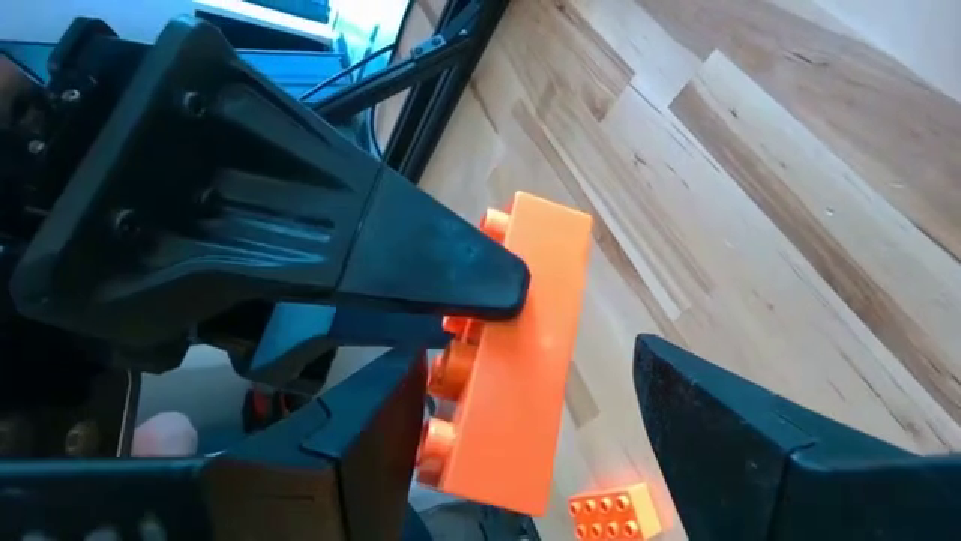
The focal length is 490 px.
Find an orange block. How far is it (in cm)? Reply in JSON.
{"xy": [485, 457], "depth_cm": 8.7}
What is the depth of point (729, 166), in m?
0.290
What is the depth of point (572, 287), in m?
0.102
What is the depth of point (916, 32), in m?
0.220
